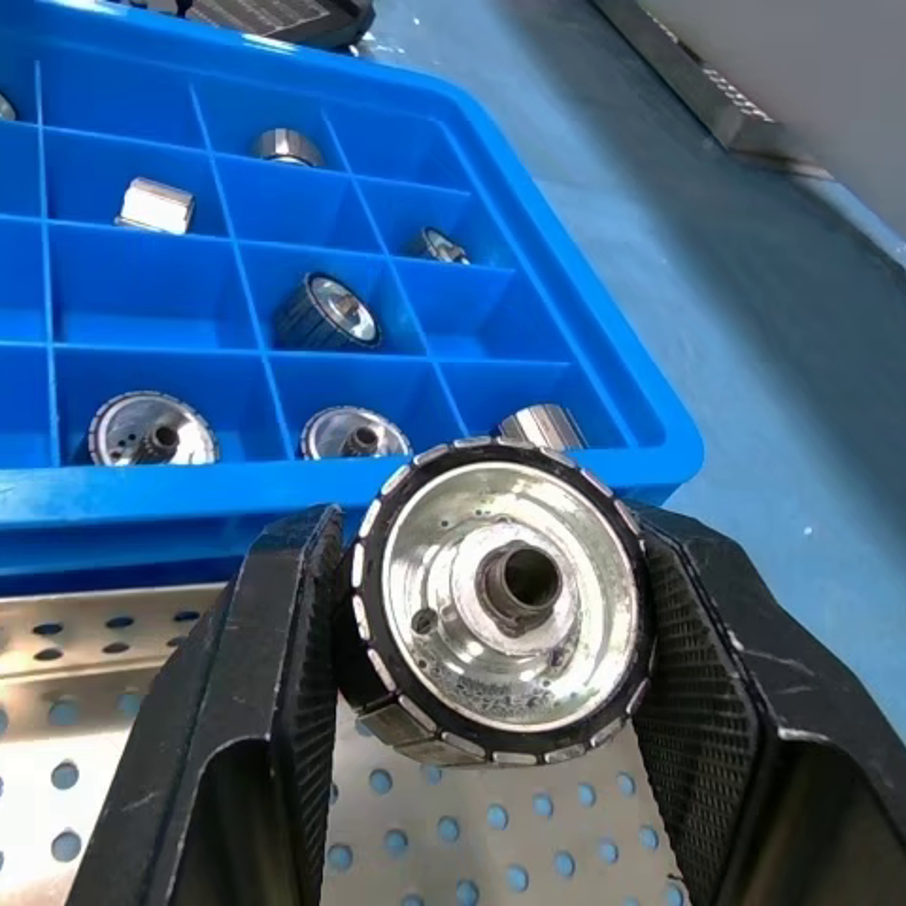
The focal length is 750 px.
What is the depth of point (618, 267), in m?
0.403
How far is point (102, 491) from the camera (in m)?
0.144
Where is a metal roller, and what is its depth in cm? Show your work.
Pixel: (495, 623)
Opposite edges: (493, 440), (493, 761)
Apparent size = 761 - 440 = 321 px
Actual size ≈ 3.5 cm
Distance from the camera = focal length × actual size / apparent size = 750 × 3.5 / 321 = 8.2 cm
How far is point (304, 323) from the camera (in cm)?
24.1
